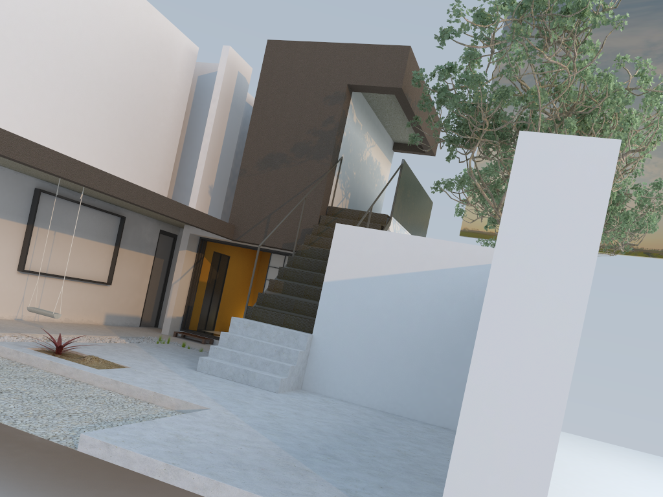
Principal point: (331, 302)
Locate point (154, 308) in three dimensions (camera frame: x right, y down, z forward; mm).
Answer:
(-3719, 123, 12006)

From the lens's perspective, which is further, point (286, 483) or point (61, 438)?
point (61, 438)

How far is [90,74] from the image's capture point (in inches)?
363

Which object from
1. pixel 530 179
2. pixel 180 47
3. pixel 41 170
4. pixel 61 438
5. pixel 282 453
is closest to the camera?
pixel 530 179

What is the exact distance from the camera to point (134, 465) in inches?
141

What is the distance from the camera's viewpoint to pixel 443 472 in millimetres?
4717

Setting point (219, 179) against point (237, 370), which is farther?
point (219, 179)

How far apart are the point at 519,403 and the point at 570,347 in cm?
37

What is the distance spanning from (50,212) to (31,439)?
4568 mm

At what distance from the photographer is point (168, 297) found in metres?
12.2

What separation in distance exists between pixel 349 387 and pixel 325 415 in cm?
126

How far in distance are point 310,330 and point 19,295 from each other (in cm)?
464

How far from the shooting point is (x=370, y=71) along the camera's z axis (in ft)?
32.3

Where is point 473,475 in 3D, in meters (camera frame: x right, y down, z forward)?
(0.72, 0.88, 2.91)

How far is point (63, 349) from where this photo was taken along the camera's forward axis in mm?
6516

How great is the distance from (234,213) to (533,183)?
8.17 m

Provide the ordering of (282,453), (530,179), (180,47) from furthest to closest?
1. (180,47)
2. (282,453)
3. (530,179)

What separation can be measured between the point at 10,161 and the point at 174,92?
457 centimetres

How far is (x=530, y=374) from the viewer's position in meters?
2.86

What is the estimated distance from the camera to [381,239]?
7.35 m

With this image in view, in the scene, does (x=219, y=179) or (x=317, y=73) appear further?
(x=219, y=179)

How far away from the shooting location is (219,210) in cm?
1200

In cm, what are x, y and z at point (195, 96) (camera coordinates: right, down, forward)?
(-294, -445, 1235)
